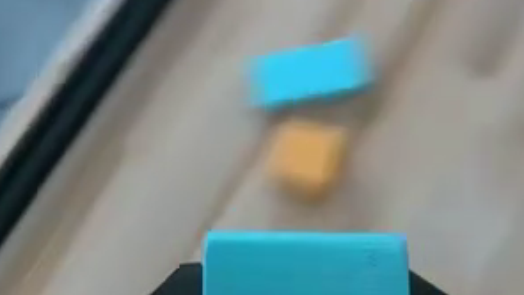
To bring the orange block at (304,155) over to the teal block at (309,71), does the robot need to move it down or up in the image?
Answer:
up
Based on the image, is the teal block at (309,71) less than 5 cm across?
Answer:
yes
